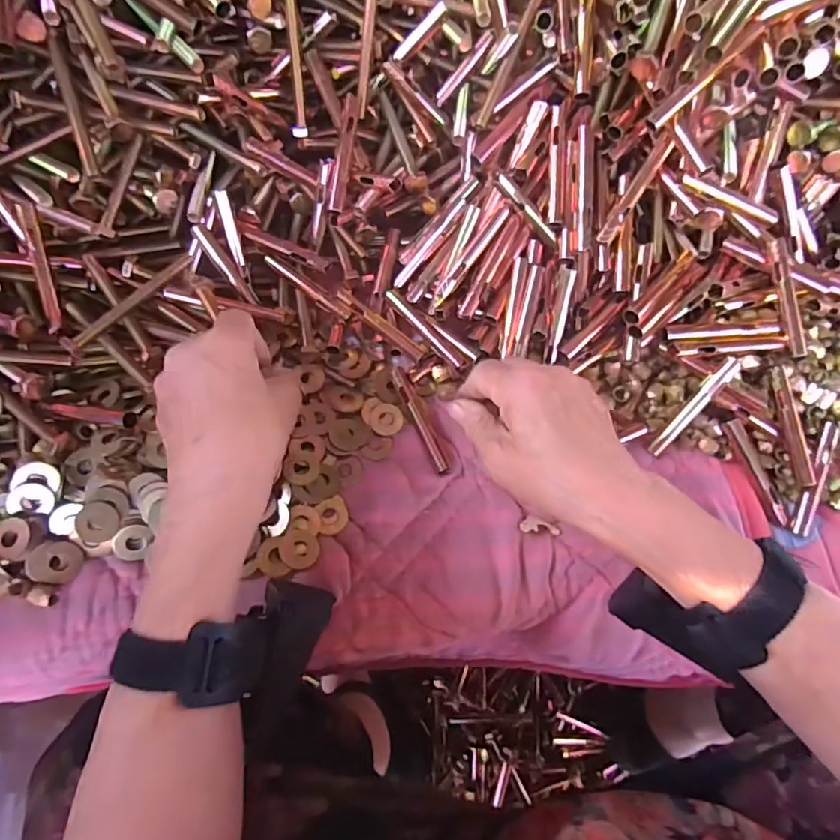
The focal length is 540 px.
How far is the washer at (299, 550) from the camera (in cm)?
34.5
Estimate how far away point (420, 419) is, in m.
0.381
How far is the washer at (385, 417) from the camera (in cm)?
39.0
